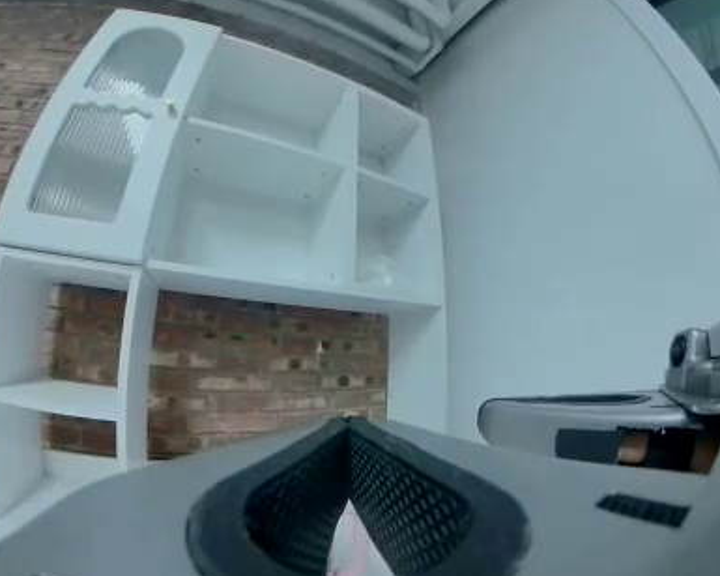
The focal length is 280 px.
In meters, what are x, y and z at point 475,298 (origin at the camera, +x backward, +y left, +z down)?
(-1.011, -0.429, 0.039)

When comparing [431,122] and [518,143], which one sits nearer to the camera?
[518,143]

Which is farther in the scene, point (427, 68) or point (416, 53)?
point (427, 68)

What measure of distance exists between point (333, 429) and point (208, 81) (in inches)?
34.48

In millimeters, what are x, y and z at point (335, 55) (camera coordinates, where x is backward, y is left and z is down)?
(-1147, 104, -1148)

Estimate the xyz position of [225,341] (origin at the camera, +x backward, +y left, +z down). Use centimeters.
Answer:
(-71.1, 36.5, 14.7)

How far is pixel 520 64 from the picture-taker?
87.0cm

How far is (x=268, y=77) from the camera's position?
26.29 inches

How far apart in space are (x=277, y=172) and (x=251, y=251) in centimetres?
22.0

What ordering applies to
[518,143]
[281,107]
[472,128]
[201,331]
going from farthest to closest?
[472,128]
[518,143]
[281,107]
[201,331]

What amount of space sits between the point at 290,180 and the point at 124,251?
449mm

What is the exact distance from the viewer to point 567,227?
748 millimetres

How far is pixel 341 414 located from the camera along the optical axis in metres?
0.857

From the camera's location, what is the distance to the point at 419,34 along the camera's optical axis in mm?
1020

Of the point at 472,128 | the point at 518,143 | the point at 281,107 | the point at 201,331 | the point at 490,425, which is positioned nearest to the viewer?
the point at 490,425

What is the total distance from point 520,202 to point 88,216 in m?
1.158

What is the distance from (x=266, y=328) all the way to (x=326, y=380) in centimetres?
24.9

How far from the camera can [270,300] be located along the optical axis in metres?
0.699

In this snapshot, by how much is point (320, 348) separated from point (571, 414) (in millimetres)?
800

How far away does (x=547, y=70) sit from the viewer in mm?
780

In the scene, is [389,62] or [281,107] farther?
[389,62]

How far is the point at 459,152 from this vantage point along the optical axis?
114.4cm

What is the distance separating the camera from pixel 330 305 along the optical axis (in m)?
0.766
